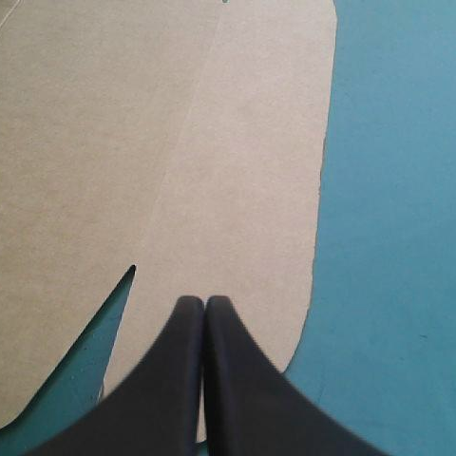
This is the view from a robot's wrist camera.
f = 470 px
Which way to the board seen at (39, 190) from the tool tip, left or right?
Left

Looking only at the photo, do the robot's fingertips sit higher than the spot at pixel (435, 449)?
Yes

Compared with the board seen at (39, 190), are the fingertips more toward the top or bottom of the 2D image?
Bottom

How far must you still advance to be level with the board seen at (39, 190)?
Approximately 0.172 metres

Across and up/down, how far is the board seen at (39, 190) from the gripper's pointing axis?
0.100 metres left / 0.021 metres down

